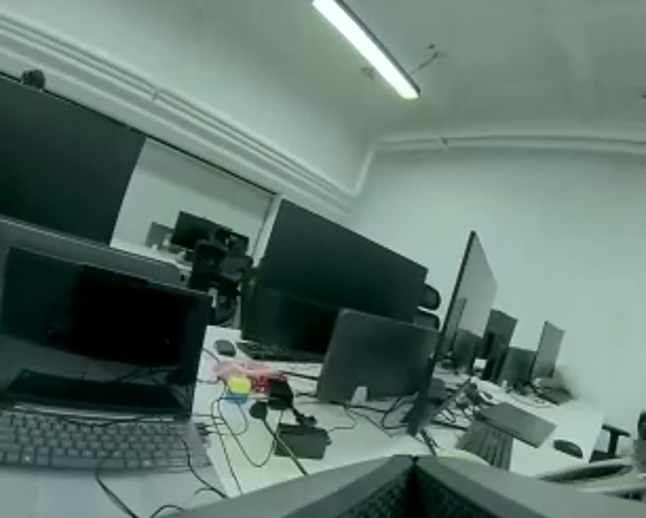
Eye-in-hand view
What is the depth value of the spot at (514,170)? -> 258.6cm
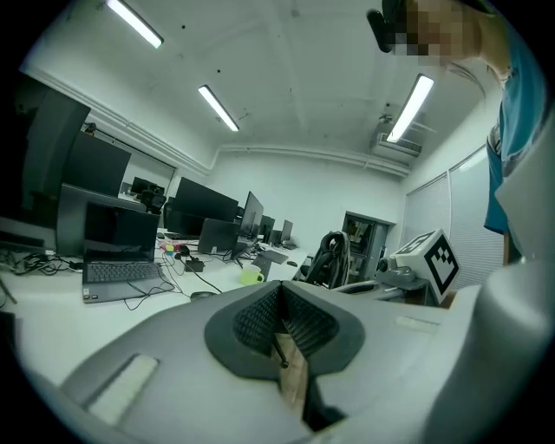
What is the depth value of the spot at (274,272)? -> 89.4cm
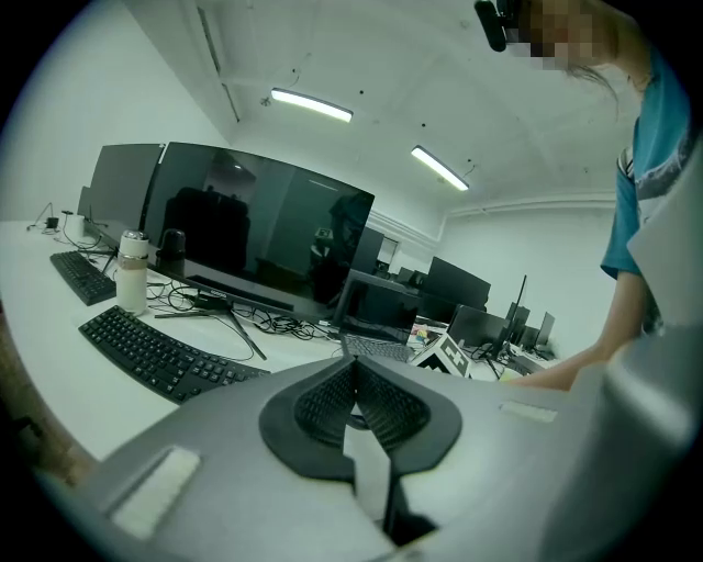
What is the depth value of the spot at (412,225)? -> 344.9cm
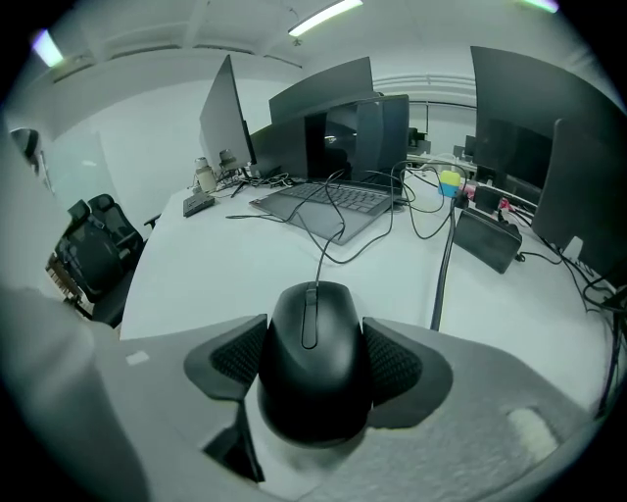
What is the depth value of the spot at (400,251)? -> 16.7cm
